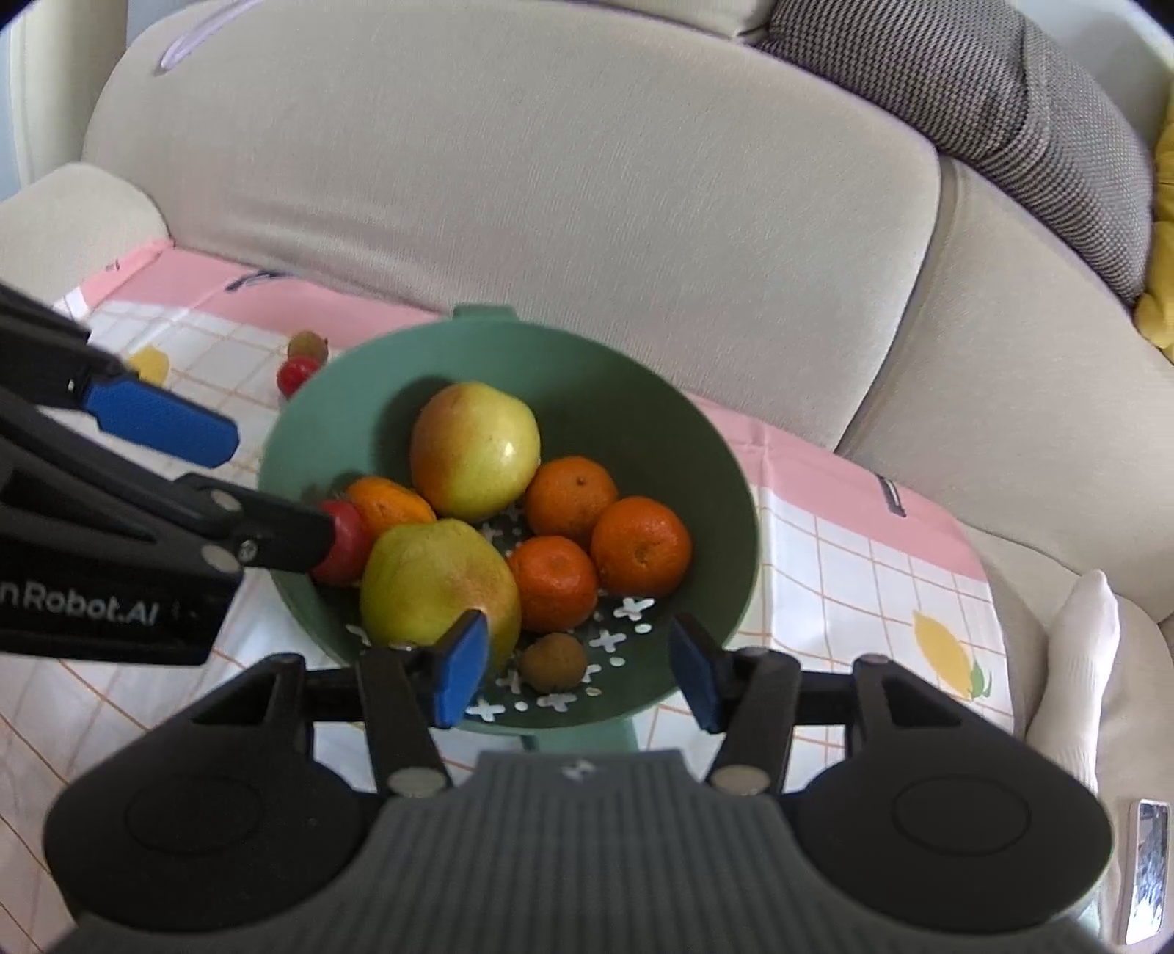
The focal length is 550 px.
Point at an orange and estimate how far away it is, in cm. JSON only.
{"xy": [556, 577], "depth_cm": 22.4}
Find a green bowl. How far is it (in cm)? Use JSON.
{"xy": [596, 405], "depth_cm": 27.6}
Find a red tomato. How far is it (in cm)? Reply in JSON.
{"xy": [344, 564], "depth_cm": 19.5}
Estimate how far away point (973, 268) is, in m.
0.35
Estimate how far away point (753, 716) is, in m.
0.07
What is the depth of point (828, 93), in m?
0.33
